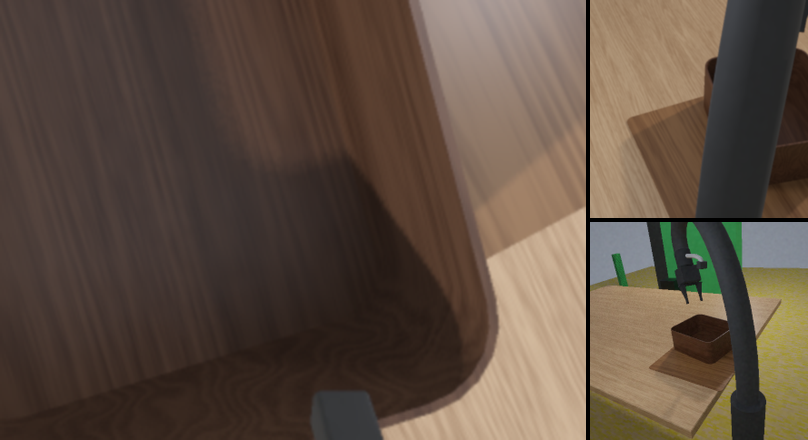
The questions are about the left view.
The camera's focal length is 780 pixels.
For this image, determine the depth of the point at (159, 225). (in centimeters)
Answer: 29.3
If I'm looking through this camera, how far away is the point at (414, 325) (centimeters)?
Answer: 27.8
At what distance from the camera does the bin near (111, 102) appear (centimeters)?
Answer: 28.1
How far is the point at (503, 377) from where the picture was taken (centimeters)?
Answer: 34.4
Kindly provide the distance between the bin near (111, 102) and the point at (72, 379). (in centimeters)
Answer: 10.6
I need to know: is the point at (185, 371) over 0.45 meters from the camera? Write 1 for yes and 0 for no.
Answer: 0
